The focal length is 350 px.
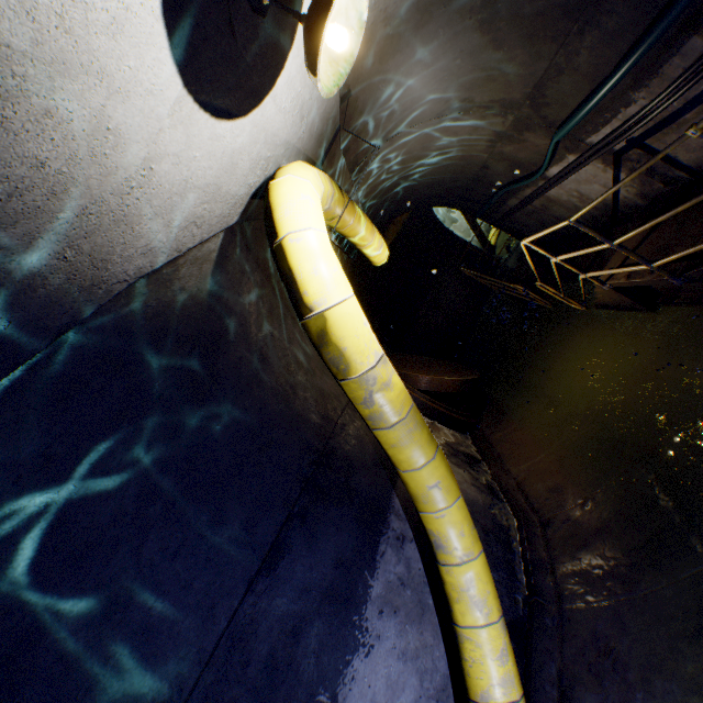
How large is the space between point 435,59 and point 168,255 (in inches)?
135

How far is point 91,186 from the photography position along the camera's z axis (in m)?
1.49

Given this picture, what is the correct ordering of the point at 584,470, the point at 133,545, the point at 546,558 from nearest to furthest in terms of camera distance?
the point at 133,545
the point at 546,558
the point at 584,470

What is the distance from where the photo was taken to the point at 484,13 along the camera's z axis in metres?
3.23

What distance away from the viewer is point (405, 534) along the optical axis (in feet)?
11.4

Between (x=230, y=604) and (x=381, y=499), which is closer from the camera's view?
(x=230, y=604)

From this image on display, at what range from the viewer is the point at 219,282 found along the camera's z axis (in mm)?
2912

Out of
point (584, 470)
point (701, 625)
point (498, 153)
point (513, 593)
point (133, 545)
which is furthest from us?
point (498, 153)

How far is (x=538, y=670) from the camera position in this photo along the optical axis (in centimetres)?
308

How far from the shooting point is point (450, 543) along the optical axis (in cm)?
283

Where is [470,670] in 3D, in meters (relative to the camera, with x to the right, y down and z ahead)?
(0.90, 2.40, 2.64)

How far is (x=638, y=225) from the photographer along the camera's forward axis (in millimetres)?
4852

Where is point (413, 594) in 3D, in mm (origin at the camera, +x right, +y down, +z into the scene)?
(564, 2212, 3195)

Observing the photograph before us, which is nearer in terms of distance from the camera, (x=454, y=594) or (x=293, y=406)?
(x=454, y=594)

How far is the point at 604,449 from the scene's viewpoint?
4434 millimetres

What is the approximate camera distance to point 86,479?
219cm

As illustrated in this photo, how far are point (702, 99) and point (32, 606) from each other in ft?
21.5

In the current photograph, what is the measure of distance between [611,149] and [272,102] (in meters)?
4.53

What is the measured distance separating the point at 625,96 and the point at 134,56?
15.1ft

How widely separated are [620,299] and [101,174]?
240 inches

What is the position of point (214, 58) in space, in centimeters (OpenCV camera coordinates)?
(-67, -143, 171)

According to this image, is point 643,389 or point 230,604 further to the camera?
point 643,389

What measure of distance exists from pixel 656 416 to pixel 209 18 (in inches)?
216
